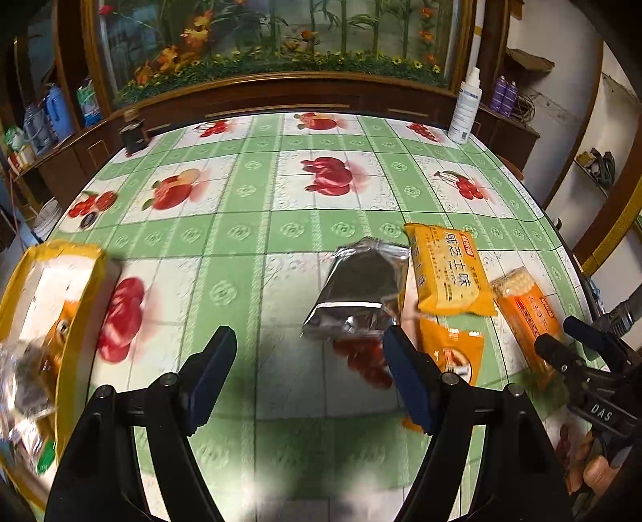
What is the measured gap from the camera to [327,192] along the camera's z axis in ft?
0.900

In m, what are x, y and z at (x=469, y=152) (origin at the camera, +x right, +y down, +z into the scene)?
(0.321, -0.220, 0.381)

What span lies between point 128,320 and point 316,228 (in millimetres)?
199

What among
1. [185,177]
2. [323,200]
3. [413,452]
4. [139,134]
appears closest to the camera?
[413,452]

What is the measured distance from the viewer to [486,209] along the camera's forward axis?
0.272 m

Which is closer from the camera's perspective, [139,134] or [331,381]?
[331,381]

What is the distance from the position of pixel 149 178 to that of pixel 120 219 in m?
0.091

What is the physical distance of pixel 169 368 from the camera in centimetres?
15.3

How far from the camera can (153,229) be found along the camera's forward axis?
24.0 cm

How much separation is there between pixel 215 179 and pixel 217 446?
29.2 cm

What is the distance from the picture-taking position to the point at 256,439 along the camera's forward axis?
12.7cm

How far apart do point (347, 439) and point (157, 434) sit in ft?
0.411

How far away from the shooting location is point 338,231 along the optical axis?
0.235 meters

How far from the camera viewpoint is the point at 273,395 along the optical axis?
0.481 feet

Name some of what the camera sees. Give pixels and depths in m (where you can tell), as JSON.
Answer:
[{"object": "silver foil pack", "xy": [358, 291], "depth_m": 0.168}, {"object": "yellow-orange cracker pack", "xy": [450, 269], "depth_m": 0.186}, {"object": "long orange soda-cracker pack", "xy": [528, 317]}, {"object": "small orange pouch", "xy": [454, 353], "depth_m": 0.151}, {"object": "small dark jar", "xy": [135, 135], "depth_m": 0.357}, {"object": "yellow tray", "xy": [76, 281]}]

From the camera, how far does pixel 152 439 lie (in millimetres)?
43

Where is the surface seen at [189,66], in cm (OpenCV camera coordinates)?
(-54.9, -90.5, 76.8)

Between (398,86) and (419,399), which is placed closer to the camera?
(419,399)
